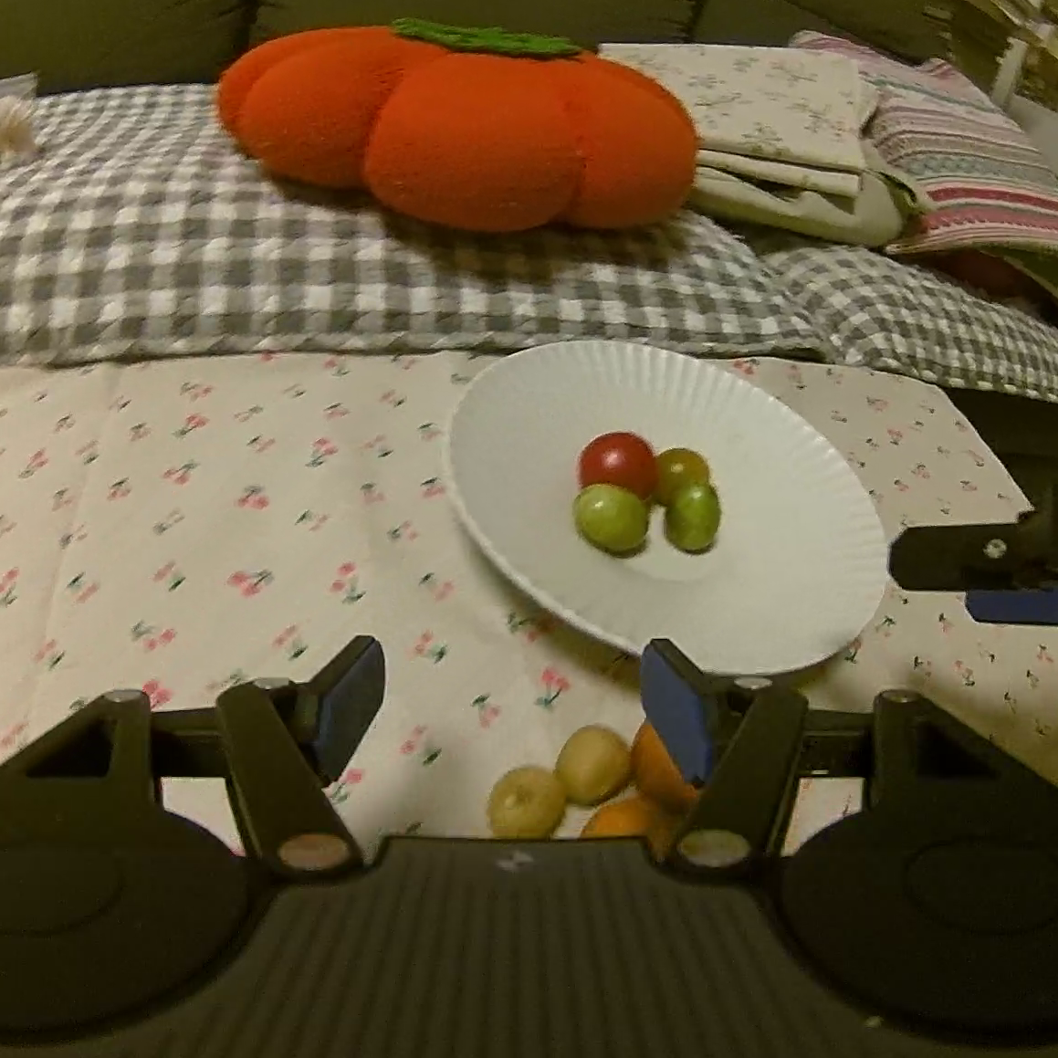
**Which direction, right or left, gets the cherry-print cloth at (12, 542) over to the plush orange-red pumpkin cushion at (474, 139)?**
right

**Is the width of the green fruit at (611, 518) under 0.02 metres? Return a boolean.**
false

**The cherry-print cloth at (12, 542) stays where it is. Does the plush orange-red pumpkin cushion at (474, 139) need to move up or down in the image to get there?**
down

**To end up at the cherry-print cloth at (12, 542), should the green fruit at (611, 518) be nudged left or right?**
left

**Using the green fruit at (611, 518) as the origin, is the plush orange-red pumpkin cushion at (474, 139) up or down along the image's vertical axis?**
up

